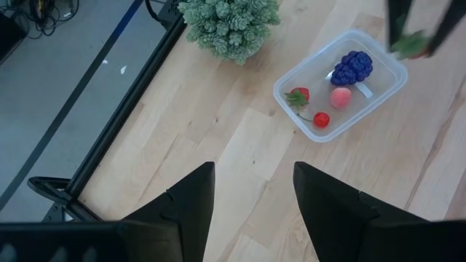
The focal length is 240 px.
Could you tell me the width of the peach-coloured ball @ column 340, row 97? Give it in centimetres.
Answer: Looks like 3.0 centimetres.
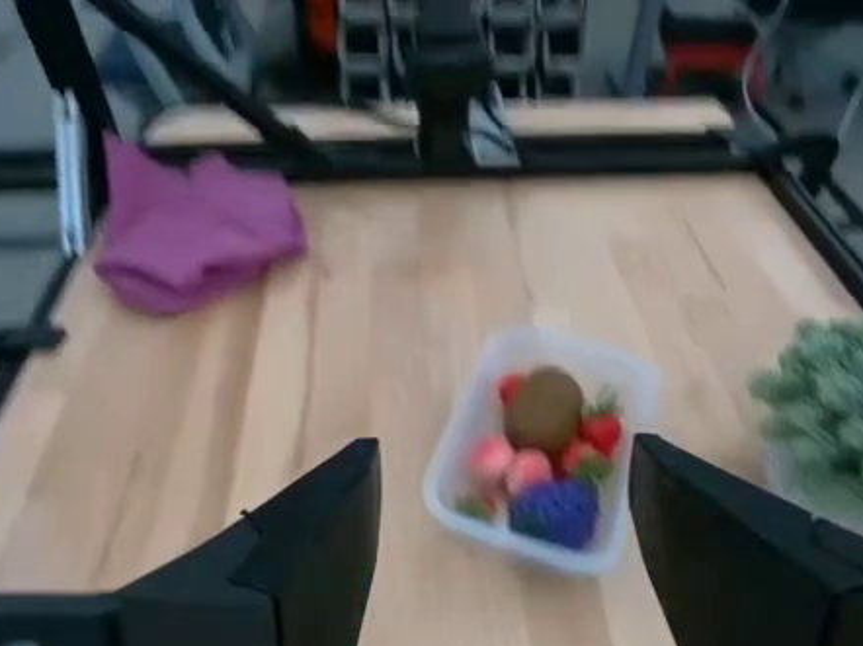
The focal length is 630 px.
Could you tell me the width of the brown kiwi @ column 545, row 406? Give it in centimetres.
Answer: Looks like 4.9 centimetres.
